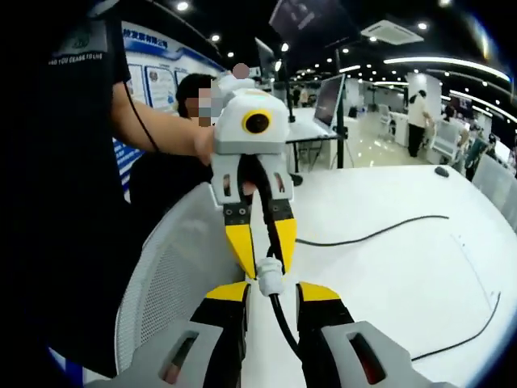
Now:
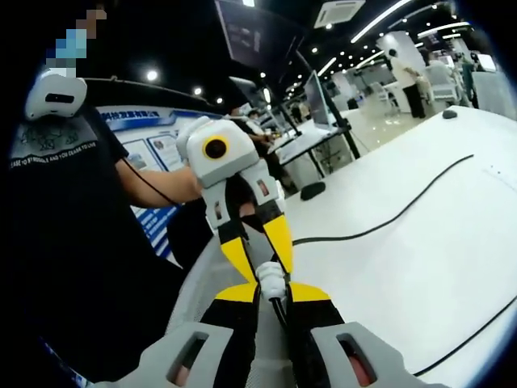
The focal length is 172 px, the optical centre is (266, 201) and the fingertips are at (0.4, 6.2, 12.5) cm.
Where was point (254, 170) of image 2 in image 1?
[274, 160]
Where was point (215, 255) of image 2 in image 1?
[182, 217]
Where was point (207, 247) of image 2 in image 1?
[176, 207]
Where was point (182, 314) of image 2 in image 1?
[140, 279]
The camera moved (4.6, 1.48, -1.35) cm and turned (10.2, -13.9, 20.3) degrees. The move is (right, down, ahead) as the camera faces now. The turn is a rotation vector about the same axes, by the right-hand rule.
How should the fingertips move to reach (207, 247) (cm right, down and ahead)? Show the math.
In image 1: (176, 207)
Lens distortion: too large to triangulate
Estimated depth ≈ 32.5 cm
Right of the camera ≈ -12.0 cm
Down from the camera ≈ 9.4 cm
Offset = (right, down, depth) - fingertips = (-12.0, 9.4, 32.5) - (0.4, 6.2, 12.5) = (-12.4, 3.2, 20.0) cm
Between the fingers? no
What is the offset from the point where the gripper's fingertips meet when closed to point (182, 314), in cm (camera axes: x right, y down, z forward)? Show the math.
In image 1: (140, 279)
Lens distortion: significant, but it mostly cancels in the depth
Without the rotation = (140, 279) rotated by (-10.2, 13.9, -20.3) degrees = (222, 340)
Shift in x = 222 - 182 = 40 px
Pixels from centre = 222 - 266 = -44 px
Depth = (focal length * move right - pixels from centre * move ahead) / shift = (172 * 4.6 - (-44) * (-1.35)) / 40 = (791.2 - 59.4) / 40 = 731.8 / 40 = 18.3 cm
Right of the camera ≈ -12.0 cm
Down from the camera ≈ 16.2 cm
Offset = (right, down, depth) - fingertips = (-12.0, 16.2, 18.3) - (0.4, 6.2, 12.5) = (-12.4, 10.0, 5.8) cm
Between the fingers? no
